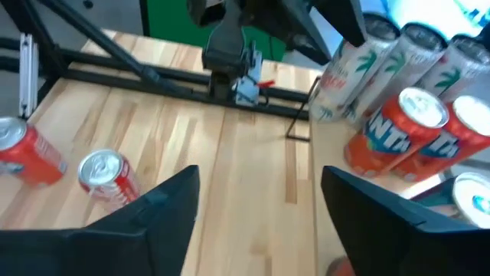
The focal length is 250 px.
Approaching the red cola can seen at [108, 181] to sweep it over to the slim can seen at [31, 159]: come at it from the right or left, in camera terms?
A. right B. left
A.

Gripper yanks the slim can seen at [31, 159] sideways, camera view: which way does it go, right or left?
A. left B. right
B.

Hit the red cola can seen at [108, 181] sideways toward the farthest side edge of the frame. Which way is that, right or left?
A. left B. right
B.

